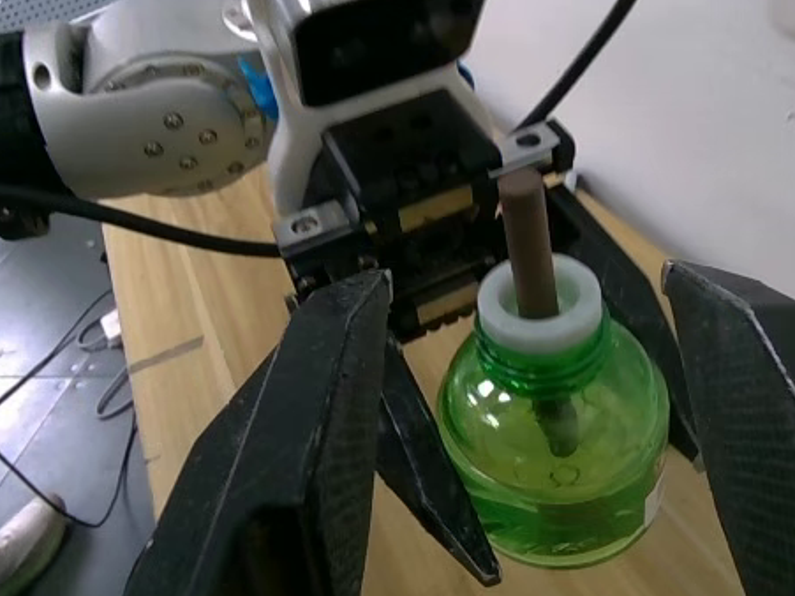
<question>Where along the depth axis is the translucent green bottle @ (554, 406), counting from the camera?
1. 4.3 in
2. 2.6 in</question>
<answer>1.</answer>
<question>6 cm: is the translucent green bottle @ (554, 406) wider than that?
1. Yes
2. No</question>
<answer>2.</answer>
